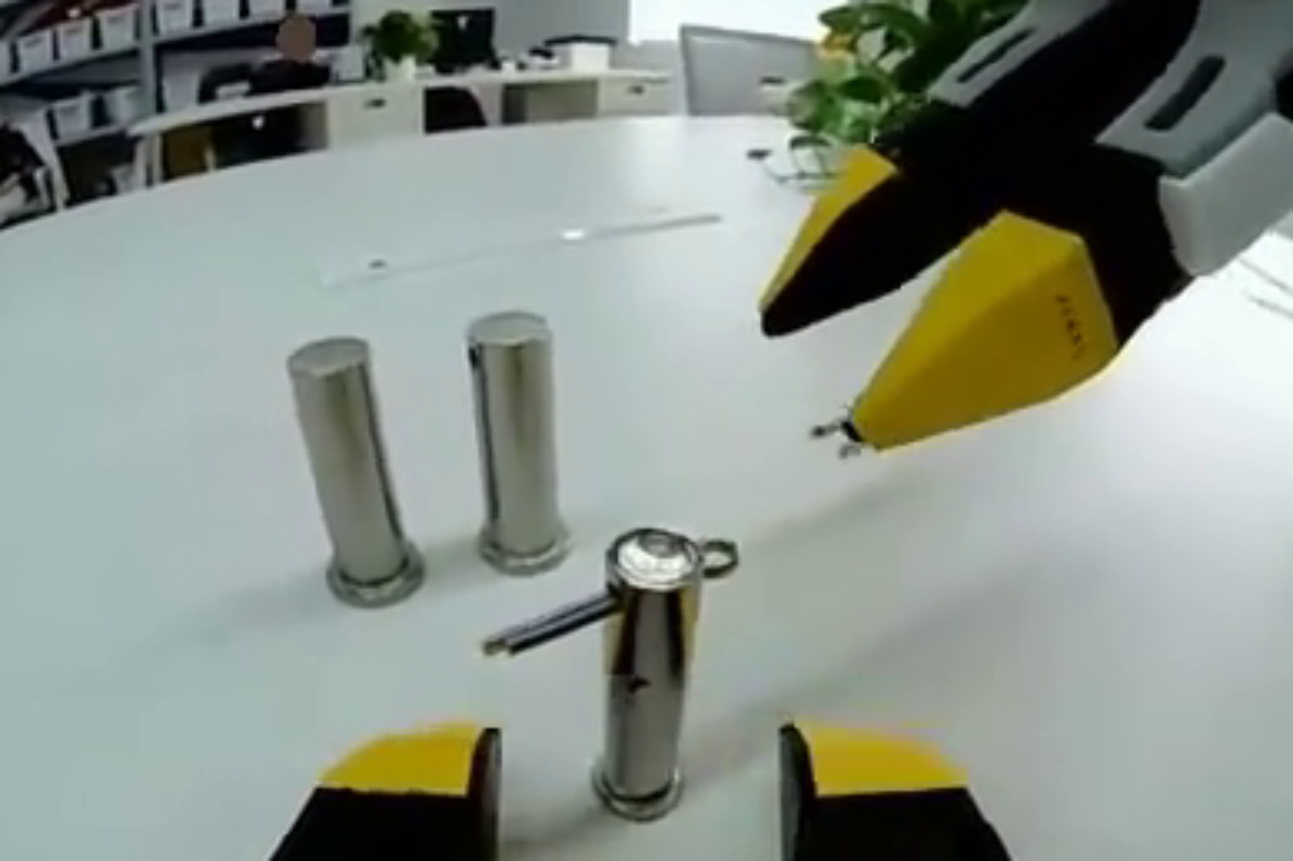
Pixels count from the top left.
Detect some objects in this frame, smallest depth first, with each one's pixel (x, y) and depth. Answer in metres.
1. silver metal cylinder: [656, 576], 0.093 m
2. silver metal cylinder: [510, 354], 0.153 m
3. silver metal cylinder: [370, 563], 0.166 m
4. gray office chair: [722, 71], 1.583 m
5. green potted plant: [397, 41], 2.891 m
6. black computer monitor: [467, 38], 3.296 m
7. white storage bin: [68, 118], 3.374 m

